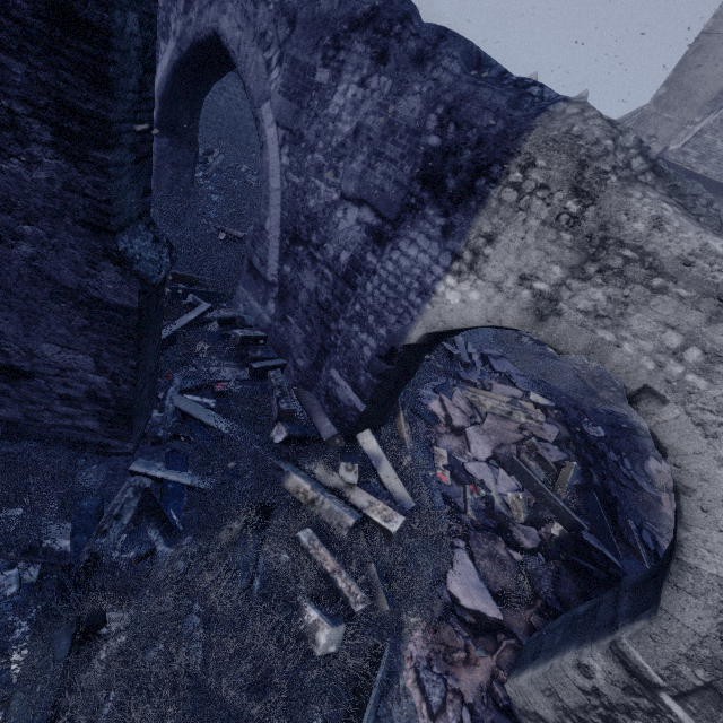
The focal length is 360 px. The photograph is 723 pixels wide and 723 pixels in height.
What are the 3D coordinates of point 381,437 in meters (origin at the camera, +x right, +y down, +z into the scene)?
(0.28, 1.09, 5.16)

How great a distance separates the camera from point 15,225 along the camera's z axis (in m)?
2.33

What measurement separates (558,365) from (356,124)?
8865 mm

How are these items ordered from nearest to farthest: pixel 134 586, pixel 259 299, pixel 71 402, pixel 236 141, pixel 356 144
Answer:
pixel 134 586
pixel 71 402
pixel 356 144
pixel 259 299
pixel 236 141

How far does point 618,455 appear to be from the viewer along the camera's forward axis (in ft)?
24.3

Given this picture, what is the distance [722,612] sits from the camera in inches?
88.6

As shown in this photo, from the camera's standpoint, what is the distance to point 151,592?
287cm

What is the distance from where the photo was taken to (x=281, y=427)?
164 inches

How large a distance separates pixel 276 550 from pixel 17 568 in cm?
192

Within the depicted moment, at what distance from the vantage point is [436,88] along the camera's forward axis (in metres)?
3.21

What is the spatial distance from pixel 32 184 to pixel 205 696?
3.56 metres

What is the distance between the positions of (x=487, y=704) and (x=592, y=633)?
1201 mm

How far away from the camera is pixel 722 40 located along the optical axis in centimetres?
1555

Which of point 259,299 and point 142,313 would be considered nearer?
point 142,313

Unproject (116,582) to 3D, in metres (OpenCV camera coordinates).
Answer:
(-1.85, 1.67, 2.74)

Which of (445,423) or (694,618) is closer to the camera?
(694,618)

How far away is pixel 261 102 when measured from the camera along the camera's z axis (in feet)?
16.1

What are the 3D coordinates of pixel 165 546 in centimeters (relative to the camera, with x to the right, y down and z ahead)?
(-173, 163, 318)

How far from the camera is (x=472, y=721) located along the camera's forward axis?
308 cm

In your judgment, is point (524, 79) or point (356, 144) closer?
point (524, 79)

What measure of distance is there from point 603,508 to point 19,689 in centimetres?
683

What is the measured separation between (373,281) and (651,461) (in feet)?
24.6

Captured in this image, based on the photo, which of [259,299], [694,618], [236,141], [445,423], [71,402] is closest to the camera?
[694,618]
